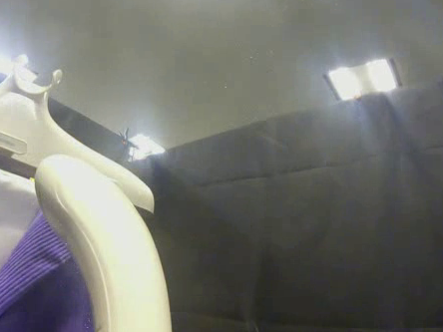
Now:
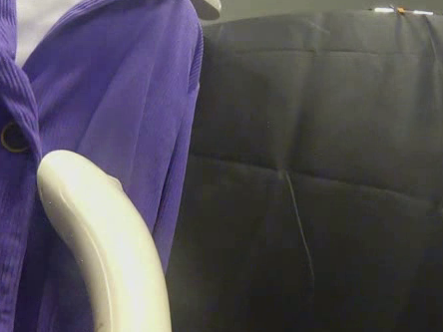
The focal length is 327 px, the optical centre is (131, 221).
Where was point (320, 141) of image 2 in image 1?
[286, 284]
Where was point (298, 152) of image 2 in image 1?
[265, 298]
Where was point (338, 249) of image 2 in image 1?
out of view
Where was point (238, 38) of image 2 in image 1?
[196, 168]
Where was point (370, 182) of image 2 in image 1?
[340, 322]
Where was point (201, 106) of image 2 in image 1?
[165, 250]
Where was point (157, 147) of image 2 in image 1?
out of view
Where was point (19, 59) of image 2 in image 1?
out of view
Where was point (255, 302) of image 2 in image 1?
out of view
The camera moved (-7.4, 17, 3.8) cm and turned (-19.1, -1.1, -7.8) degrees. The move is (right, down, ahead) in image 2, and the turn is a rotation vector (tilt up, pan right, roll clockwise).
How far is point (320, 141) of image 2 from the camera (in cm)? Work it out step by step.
Same point in image 1: (286, 284)
Lens distortion: too large to triangulate
Depth by eye ~ 56.1 cm
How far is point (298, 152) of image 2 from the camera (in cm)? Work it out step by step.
Same point in image 1: (265, 298)
Lens distortion: too large to triangulate
Depth by eye ~ 59.3 cm
